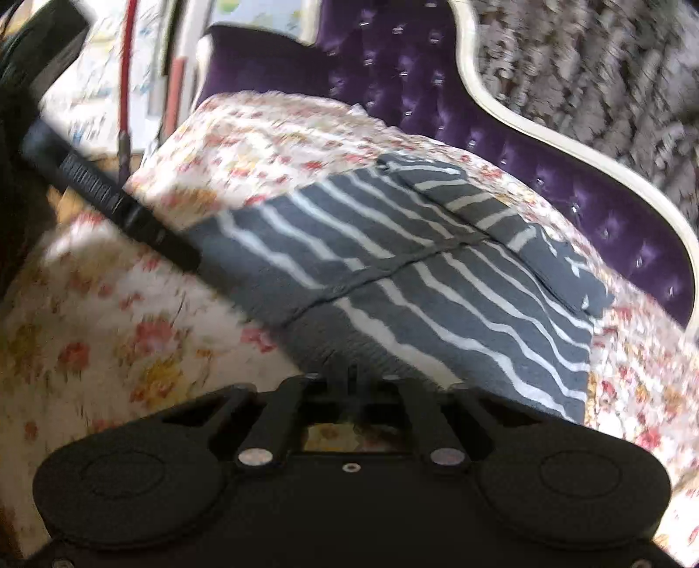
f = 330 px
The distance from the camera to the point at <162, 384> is 0.14 m.
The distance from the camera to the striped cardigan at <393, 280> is 0.23 m.
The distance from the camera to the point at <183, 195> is 0.29 m.
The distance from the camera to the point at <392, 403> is 0.09 m.
